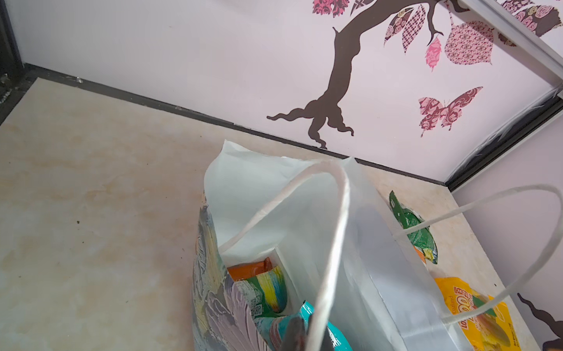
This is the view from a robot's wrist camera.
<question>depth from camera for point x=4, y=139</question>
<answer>0.405 m.</answer>
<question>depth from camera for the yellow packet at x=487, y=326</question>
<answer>0.471 m.</answer>
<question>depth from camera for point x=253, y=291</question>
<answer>0.342 m.</answer>
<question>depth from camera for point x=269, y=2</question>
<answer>0.482 m.</answer>
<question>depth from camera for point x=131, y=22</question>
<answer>0.483 m.</answer>
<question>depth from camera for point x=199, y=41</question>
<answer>0.516 m.</answer>
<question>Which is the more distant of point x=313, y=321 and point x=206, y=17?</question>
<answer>Point x=206, y=17.</answer>
